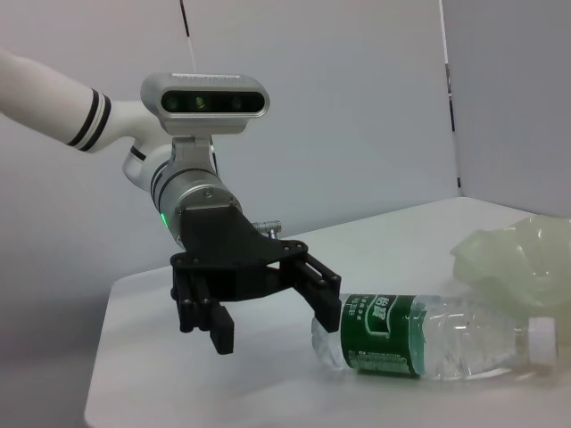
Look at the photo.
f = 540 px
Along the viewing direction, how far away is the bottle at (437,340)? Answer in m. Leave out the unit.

0.397

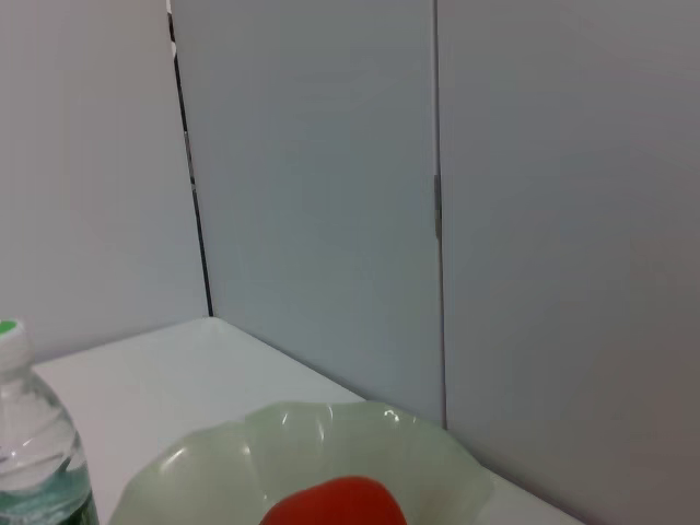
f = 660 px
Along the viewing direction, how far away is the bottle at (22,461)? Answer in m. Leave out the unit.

0.316

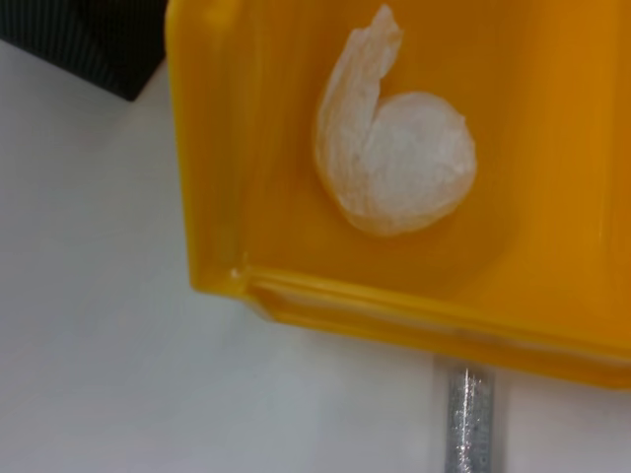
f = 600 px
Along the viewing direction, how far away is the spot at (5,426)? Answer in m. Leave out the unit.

0.200

